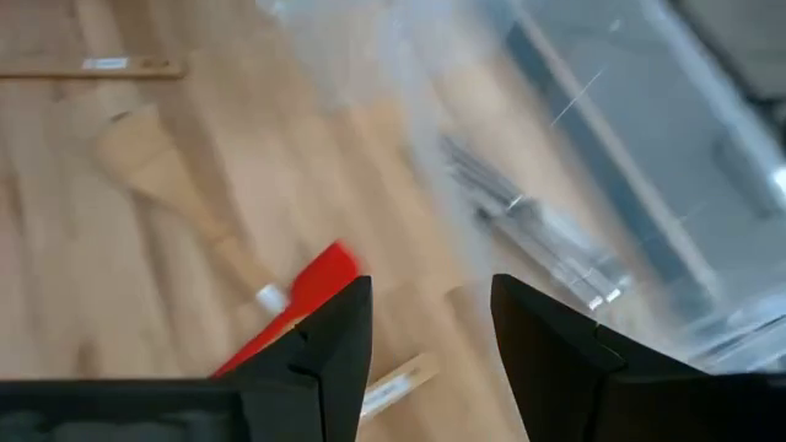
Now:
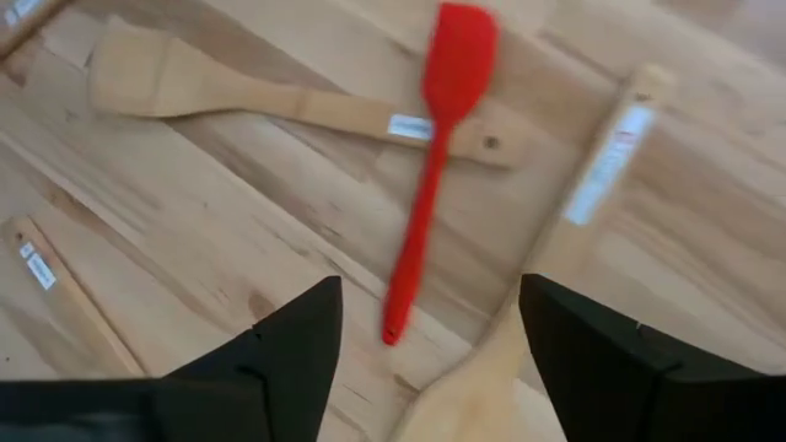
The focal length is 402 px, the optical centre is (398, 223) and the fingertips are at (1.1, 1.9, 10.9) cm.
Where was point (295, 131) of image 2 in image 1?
[203, 255]
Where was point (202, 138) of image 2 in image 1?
[143, 218]
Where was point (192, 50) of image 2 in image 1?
[180, 162]
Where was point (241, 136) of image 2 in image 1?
[169, 234]
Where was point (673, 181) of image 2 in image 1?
out of view
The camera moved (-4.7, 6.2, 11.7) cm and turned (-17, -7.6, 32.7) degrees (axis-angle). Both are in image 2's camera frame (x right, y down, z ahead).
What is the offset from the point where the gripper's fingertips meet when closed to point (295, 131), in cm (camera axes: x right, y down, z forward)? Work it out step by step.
Same point in image 1: (203, 255)
Lens distortion: small
Without the rotation = (203, 255) rotated by (17, 7.6, -32.7) degrees = (278, 223)
Shift in y = 223 − 131 = 92 px
Pixels from centre = 223 − 223 = 0 px
Depth = (focal length × move down − pixels from centre × move ahead) ÷ shift = (402 × 6.2 − 0 × 11.7) ÷ 92 = (2492.4 − 0) ÷ 92 = 2492.4 ÷ 92 = 27.1 cm
Right of the camera = (x − centre x) × depth ÷ focal length = (295 − 398) × 27.1 ÷ 402 = -6.9 cm
Down from the camera = (y − centre y) × depth ÷ focal length = (131 − 223) × 27.1 ÷ 402 = -6.2 cm
Offset = (right, down, depth) − fingertips = (-6.9, -6.2, 27.1) − (1.1, 1.9, 10.9) = (-8.0, -8.1, 16.2) cm
Between the fingers? no
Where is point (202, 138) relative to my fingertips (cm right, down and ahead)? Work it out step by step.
Same point in image 1: (143, 218)
Lens distortion: small
Without the rotation = (143, 218) rotated by (17, 7.6, -32.7) degrees = (213, 224)
Shift in y = 224 − 138 = 86 px
Pixels from centre = 224 − 223 = 1 px
Depth = (focal length × move down − pixels from centre × move ahead) ÷ shift = (402 × 6.2 − 1 × 11.7) ÷ 86 = (2492.4 − 11.7) ÷ 86 = 2480.7 ÷ 86 = 28.8 cm
Right of the camera ≈ -14.3 cm
Down from the camera ≈ -6.2 cm
Offset = (right, down, depth) − fingertips = (-14.3, -6.2, 28.8) − (1.1, 1.9, 10.9) = (-15.4, -8.1, 17.9) cm
Between the fingers? no
